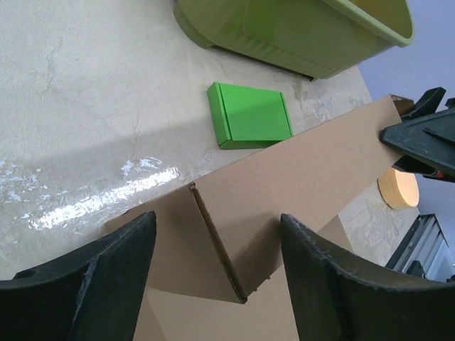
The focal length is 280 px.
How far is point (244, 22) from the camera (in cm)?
33.9
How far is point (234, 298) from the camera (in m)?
0.13
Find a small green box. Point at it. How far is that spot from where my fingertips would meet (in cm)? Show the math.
Where the fingertips would meet: at (216, 218), depth ≈ 14.8 cm
Small green box: at (250, 116), depth ≈ 38.2 cm
Ahead = object depth - fingertip depth = 38.2 - 14.8 = 23.4 cm
Right of the fingertips ≈ 3.4 cm
Down from the fingertips ≈ -10.1 cm
Distance = sqrt(ahead^2 + right^2 + down^2) = sqrt(23.4^2 + 3.4^2 + (-10.1)^2) = 25.7 cm
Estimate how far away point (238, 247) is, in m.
0.13
